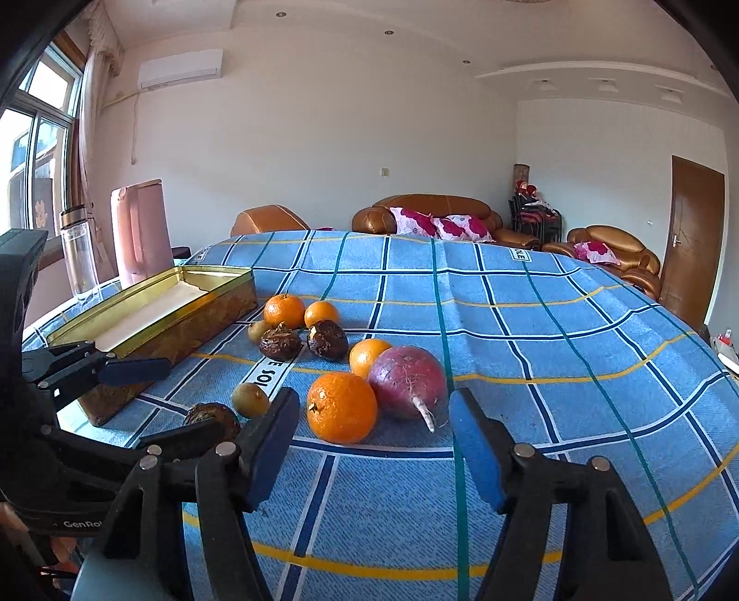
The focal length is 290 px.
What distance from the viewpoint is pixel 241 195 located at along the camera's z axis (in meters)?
2.183

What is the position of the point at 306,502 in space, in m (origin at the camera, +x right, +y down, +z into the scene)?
(-0.036, 0.100, 0.128)

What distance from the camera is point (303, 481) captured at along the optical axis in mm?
141

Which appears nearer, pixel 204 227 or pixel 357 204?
pixel 204 227

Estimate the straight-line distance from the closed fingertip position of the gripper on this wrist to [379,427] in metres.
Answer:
0.065

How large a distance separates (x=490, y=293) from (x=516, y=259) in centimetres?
10.7

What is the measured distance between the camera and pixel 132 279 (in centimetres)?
40.6

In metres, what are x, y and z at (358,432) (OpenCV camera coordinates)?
(-0.008, 0.066, 0.153)

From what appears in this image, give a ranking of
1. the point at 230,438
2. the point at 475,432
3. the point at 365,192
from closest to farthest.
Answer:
the point at 475,432 → the point at 230,438 → the point at 365,192

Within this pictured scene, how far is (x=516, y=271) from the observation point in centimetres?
40.6

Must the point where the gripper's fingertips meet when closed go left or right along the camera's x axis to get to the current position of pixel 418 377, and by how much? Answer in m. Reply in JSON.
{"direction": "right", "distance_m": 0.027}

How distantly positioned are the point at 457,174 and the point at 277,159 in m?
2.213

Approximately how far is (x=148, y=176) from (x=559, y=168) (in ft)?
16.177

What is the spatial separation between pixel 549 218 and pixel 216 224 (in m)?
3.941

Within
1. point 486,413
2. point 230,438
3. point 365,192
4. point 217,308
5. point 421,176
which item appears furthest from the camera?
point 421,176

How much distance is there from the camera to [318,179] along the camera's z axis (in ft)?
8.093

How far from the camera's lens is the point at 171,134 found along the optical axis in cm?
158.2

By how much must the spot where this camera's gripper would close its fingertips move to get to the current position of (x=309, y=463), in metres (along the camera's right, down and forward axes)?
(-0.040, 0.052, 0.024)

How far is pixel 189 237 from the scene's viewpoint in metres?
2.086

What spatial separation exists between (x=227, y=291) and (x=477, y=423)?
31.1 cm

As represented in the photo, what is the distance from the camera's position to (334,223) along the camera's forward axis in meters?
2.735

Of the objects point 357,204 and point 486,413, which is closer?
point 486,413

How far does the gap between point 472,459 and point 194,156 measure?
2745mm

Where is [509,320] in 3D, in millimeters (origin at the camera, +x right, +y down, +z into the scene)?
(168, 2, 321)

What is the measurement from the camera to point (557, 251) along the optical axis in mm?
2671

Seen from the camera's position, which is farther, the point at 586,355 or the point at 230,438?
the point at 586,355

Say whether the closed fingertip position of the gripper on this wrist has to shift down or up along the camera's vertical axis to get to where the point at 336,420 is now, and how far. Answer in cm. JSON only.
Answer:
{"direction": "down", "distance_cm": 2.0}
